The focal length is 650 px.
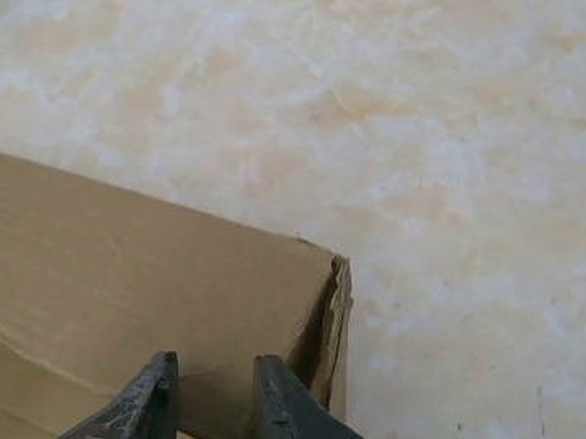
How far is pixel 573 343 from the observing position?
1.088ft

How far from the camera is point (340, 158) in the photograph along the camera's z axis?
1.298 ft

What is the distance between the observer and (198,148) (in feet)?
1.344

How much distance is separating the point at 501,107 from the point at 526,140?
0.026m

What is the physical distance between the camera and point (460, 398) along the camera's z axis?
32.4 centimetres

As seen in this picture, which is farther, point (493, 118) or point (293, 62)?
point (293, 62)

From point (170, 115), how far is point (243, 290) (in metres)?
0.273

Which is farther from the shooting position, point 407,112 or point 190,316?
point 407,112

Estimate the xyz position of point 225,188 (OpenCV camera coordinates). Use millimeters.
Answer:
(-41, -18, 394)

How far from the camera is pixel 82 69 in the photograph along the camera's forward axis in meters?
0.452

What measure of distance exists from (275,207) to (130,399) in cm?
28.0

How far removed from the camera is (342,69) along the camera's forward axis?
1.399 ft

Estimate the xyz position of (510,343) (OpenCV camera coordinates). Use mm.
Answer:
(108, 63, 335)

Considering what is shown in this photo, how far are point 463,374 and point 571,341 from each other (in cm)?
5.5

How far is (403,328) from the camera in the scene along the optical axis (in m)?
0.343

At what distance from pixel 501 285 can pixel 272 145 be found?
0.509ft

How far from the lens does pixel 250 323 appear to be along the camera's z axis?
16.6 cm

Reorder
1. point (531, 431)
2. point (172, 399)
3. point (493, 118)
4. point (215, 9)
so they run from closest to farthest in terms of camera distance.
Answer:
1. point (172, 399)
2. point (531, 431)
3. point (493, 118)
4. point (215, 9)

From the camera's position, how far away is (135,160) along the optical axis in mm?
411

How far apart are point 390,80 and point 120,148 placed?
173 mm

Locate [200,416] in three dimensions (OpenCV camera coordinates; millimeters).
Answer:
(-22, 47, 150)

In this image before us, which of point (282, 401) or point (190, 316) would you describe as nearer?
point (282, 401)

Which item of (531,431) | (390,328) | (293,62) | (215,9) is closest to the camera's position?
(531,431)
